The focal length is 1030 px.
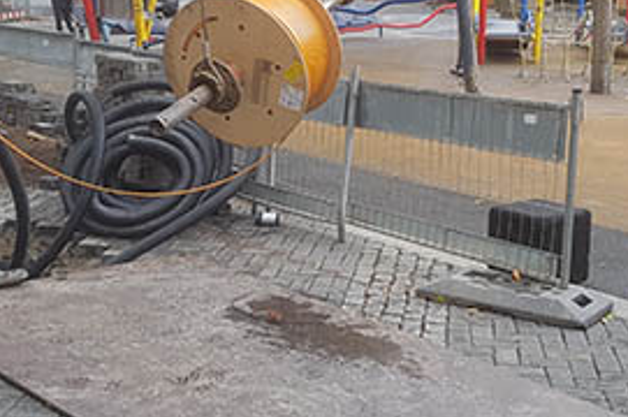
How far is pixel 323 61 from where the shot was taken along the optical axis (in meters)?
4.76

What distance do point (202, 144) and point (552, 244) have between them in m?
2.49

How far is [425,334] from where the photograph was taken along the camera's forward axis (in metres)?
5.25

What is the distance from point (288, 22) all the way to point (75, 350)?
72.1 inches

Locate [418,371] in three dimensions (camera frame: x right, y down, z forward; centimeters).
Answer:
(48, 74, 469)

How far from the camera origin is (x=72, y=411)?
432 cm

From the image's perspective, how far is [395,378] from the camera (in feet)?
15.1

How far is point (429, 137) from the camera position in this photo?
6.34m

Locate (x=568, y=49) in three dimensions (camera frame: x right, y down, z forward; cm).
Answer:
(497, -309, 1958)

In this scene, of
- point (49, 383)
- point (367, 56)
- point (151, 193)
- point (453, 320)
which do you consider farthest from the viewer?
point (367, 56)

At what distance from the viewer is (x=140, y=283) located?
5922 mm

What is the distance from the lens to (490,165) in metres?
6.43

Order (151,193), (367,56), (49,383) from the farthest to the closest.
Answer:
1. (367,56)
2. (151,193)
3. (49,383)

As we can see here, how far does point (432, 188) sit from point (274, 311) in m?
2.09

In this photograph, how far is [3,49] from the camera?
1058 centimetres

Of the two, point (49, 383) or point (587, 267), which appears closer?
point (49, 383)

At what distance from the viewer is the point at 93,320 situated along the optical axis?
5337 millimetres

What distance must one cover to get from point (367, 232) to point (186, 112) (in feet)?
8.59

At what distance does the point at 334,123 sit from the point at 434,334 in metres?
2.02

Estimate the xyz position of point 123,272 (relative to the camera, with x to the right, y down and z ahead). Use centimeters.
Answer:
(-111, 37, 618)

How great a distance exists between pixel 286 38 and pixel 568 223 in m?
2.07

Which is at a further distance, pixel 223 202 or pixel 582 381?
pixel 223 202

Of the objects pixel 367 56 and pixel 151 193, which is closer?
pixel 151 193
